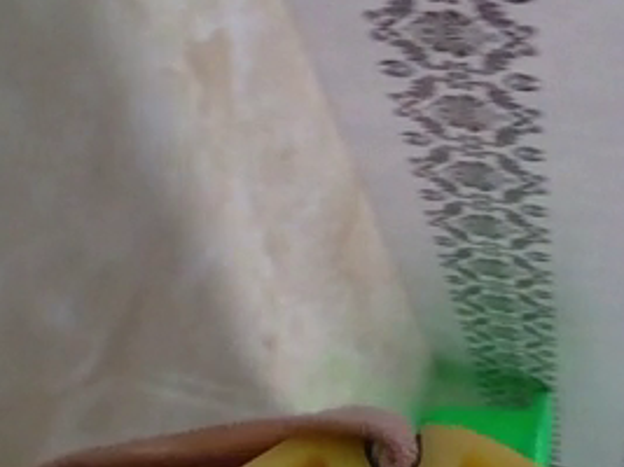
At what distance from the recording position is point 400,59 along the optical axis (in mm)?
392

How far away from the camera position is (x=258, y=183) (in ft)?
1.285

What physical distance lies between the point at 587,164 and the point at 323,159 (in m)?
0.128

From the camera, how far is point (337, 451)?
0.087 meters

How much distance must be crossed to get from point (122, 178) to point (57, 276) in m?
0.039

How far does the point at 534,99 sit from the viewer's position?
39.0cm

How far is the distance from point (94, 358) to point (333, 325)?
23.0 cm

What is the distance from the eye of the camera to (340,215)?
0.496 metres

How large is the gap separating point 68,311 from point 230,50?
0.383 feet

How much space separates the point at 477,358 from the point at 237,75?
18.11 inches

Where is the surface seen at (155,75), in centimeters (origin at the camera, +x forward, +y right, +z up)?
(30.2, -5.1, 5.2)

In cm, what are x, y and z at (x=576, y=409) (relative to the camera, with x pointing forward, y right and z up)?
(79.6, 22.9, -15.2)

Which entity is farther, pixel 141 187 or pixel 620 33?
pixel 620 33

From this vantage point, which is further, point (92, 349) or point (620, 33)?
point (620, 33)

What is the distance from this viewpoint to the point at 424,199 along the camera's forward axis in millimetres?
513

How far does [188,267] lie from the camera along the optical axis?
0.352 m

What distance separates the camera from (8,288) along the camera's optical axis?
0.259 meters

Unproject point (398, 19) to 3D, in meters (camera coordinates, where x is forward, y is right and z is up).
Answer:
(0.367, 0.035, 0.087)

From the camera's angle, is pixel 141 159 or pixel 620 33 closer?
pixel 141 159

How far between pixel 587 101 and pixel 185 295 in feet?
0.598

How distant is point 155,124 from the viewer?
0.309m
